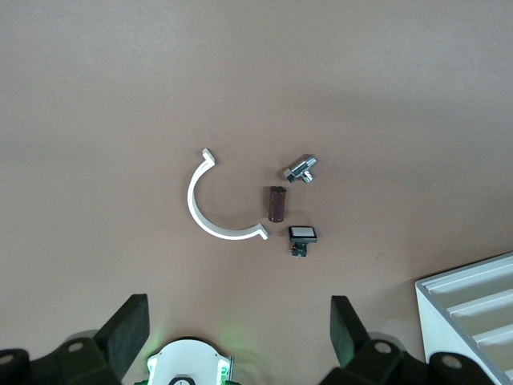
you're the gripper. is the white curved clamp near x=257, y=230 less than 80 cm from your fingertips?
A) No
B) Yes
B
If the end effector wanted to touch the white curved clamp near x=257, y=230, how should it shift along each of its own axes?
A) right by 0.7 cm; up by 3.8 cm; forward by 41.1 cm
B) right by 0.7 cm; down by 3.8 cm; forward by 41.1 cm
B
